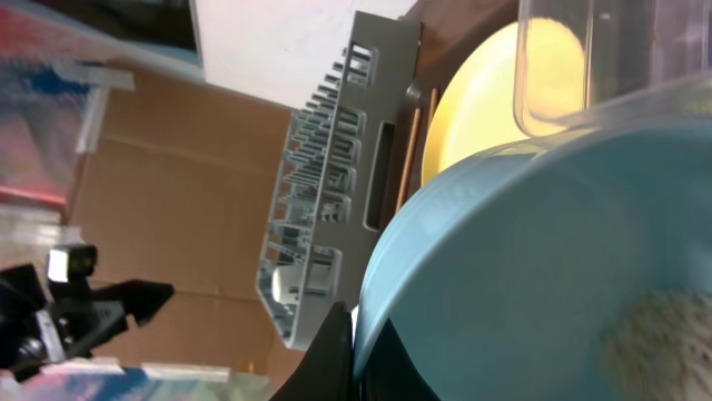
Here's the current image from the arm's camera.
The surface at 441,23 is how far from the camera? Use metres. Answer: 0.464
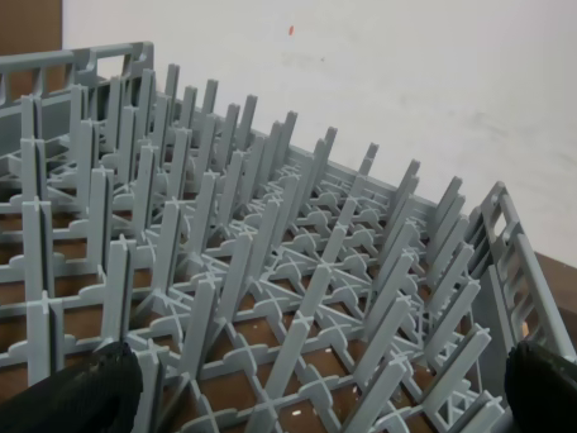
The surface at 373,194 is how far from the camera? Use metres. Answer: 0.548
